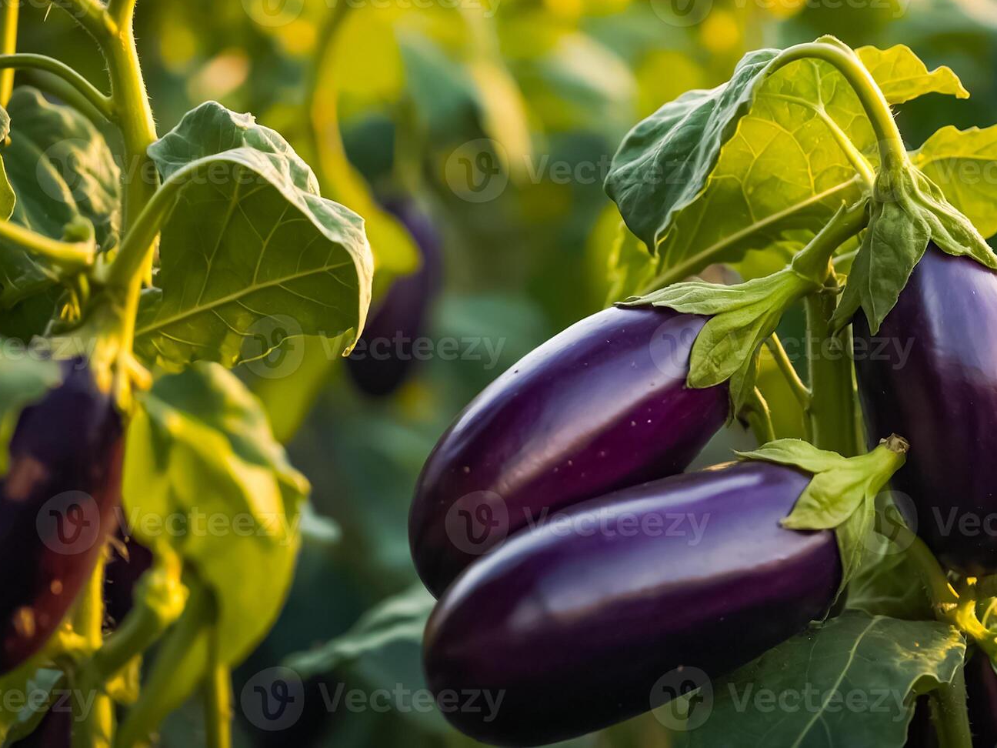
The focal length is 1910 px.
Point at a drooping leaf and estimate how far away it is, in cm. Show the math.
Pixel: (754, 155)
Opposite edges: (623, 217), (948, 70)
Size in pixels = √((948 − 623)² + (217 − 70)²) = 357 px
Physical size ≈ 13.8 cm
Distance = focal length × physical size / size in pixels = 1910 × 13.8 / 357 = 73.8 cm
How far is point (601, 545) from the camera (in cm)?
63.6
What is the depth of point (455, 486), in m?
0.67
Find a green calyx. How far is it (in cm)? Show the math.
Pixel: (730, 325)
Opposite edges: (690, 360), (805, 277)
Size in pixels = √((805 − 690)² + (360 − 277)²) = 142 px
Physical size ≈ 5.0 cm
Distance = focal length × physical size / size in pixels = 1910 × 5.0 / 142 = 67.3 cm
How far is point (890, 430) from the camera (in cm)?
66.5
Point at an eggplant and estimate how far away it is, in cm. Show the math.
Pixel: (628, 602)
Opposite edges: (431, 687), (828, 531)
Size in pixels = √((828 − 431)² + (687 − 531)²) = 427 px
Physical size ≈ 14.2 cm
Distance = focal length × physical size / size in pixels = 1910 × 14.2 / 427 = 63.5 cm
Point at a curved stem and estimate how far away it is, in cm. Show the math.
Pixel: (859, 89)
Opposite edges: (805, 44), (908, 162)
Size in pixels = √((908 − 805)² + (162 − 44)²) = 157 px
Physical size ≈ 5.6 cm
Distance = focal length × physical size / size in pixels = 1910 × 5.6 / 157 = 68.1 cm
